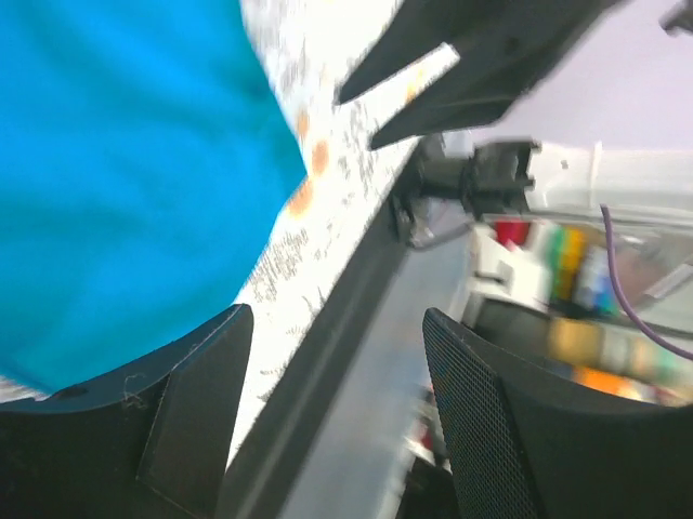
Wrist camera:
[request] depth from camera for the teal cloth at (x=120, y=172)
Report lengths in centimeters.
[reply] 18 cm
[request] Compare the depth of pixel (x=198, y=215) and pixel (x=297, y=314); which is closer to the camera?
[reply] Pixel (x=198, y=215)
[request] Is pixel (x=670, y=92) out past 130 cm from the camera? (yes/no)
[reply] No
